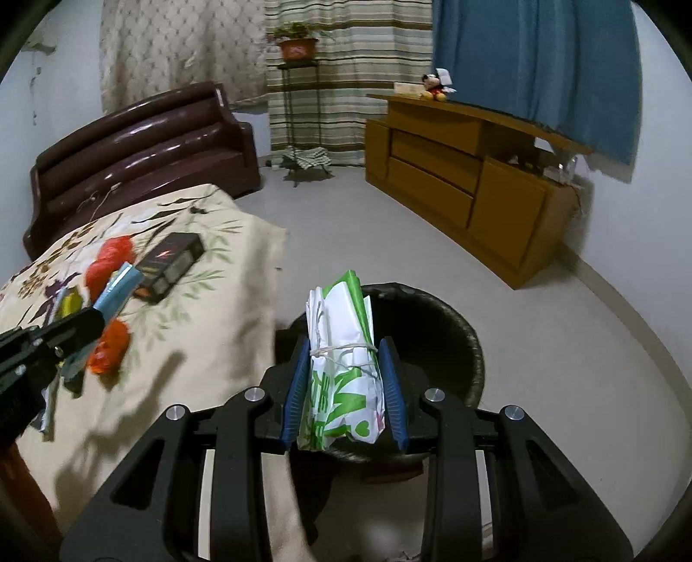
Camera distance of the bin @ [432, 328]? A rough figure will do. 14 inches
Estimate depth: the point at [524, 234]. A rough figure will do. 35 inches
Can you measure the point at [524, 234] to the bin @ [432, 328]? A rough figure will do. 33 inches
